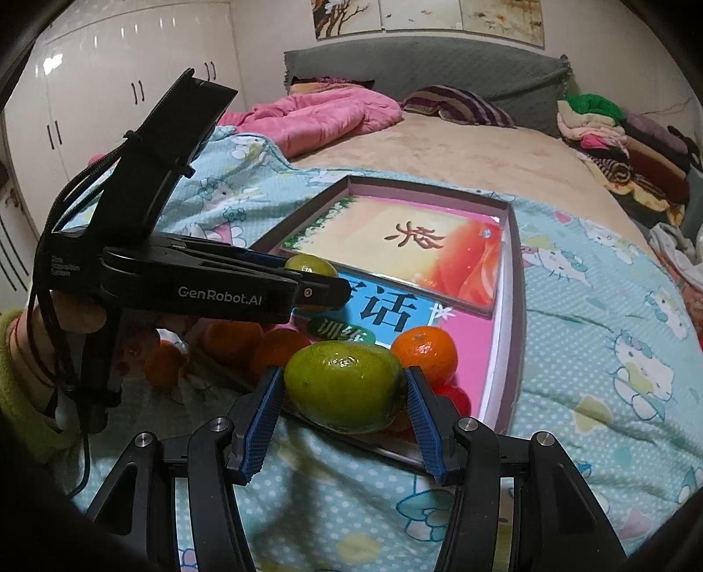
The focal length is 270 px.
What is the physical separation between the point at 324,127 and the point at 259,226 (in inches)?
19.26

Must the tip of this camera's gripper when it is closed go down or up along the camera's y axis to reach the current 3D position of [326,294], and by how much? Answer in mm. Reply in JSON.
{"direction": "up", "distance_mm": 41}

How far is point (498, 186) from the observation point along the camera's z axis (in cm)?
39.3

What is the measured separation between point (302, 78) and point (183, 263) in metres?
2.358

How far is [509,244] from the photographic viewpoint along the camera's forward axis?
9.27 inches

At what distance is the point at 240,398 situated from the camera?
90mm

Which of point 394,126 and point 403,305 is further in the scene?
point 394,126

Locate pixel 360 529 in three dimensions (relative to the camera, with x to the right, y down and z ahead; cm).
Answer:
(0.7, 11.3, 10.0)

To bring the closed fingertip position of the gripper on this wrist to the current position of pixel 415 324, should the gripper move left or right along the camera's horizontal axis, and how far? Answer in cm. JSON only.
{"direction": "right", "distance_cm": 4.8}

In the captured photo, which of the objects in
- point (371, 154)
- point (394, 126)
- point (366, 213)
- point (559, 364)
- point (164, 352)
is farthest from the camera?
point (394, 126)

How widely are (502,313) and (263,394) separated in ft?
0.576

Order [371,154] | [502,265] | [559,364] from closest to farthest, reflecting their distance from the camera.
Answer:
1. [559,364]
2. [502,265]
3. [371,154]

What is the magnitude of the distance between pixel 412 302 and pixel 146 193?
0.186m

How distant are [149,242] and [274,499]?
5.53 inches

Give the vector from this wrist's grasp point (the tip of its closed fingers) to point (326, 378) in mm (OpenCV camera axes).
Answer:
(-9, -8, -32)

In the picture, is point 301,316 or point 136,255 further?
point 301,316

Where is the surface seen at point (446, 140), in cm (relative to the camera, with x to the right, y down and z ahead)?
(29.9, -48.5, 67.2)

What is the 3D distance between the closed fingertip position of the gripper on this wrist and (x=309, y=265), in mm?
86

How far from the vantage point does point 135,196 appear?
0.078m

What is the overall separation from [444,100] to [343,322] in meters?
1.426

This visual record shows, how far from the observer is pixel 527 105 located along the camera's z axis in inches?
42.62

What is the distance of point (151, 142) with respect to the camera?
2.89 inches

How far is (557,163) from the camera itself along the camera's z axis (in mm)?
562

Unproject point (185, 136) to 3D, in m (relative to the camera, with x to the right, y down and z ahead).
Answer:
(-0.066, -0.067, 0.081)

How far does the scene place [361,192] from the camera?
0.352 meters

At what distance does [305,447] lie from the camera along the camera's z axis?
11.7 centimetres

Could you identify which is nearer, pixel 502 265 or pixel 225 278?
pixel 225 278
